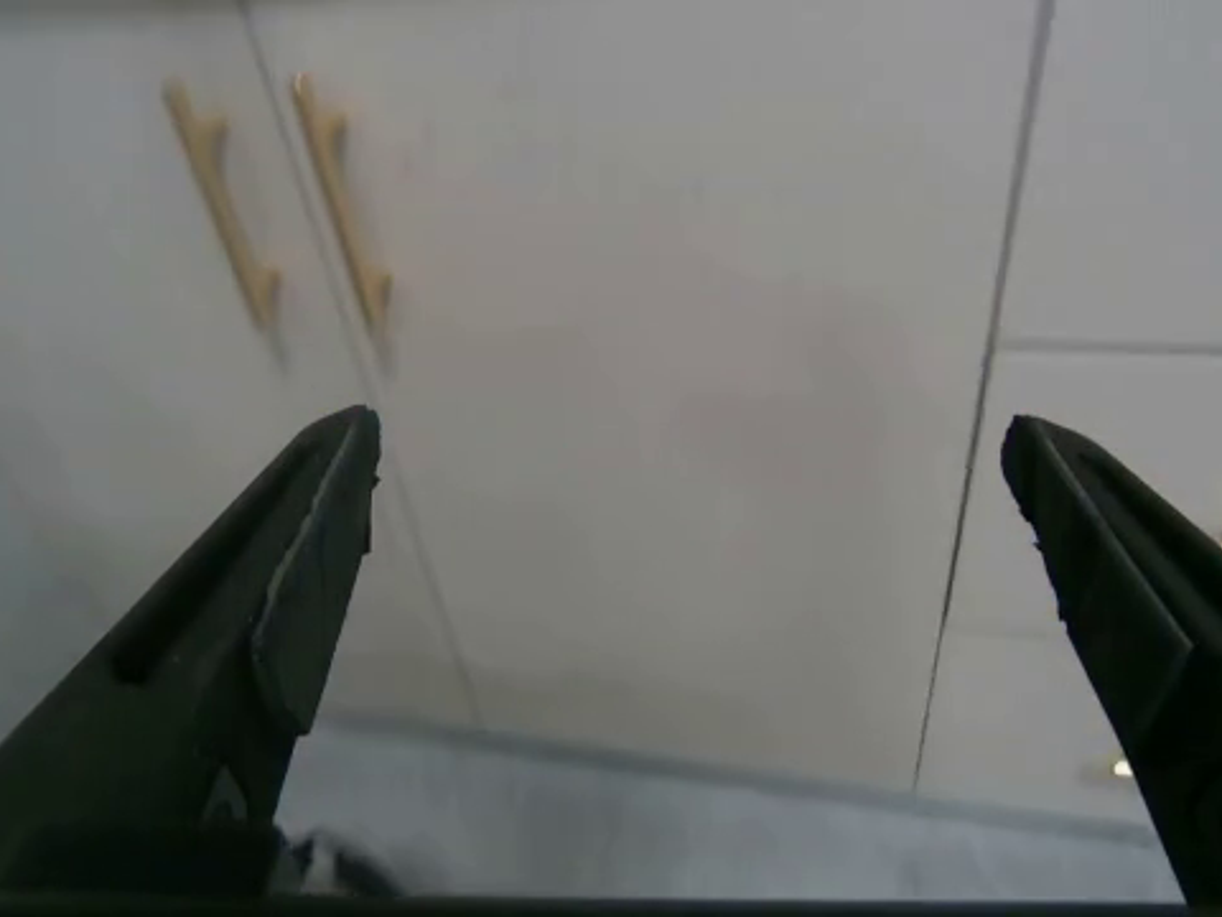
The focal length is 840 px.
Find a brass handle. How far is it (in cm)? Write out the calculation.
Position in the image: (324, 123)
Opposite edges: (310, 74), (382, 329)
Size in pixels = √((382 - 310)² + (329 - 74)²) = 265 px
Actual size ≈ 14.7 cm
Distance from the camera = focal length × actual size / size in pixels = 840 × 14.7 / 265 = 46.6 cm
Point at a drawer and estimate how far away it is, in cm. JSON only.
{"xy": [1207, 230], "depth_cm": 38.6}
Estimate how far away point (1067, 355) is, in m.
0.437
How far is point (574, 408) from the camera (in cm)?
53.1
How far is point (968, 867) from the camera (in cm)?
72.2
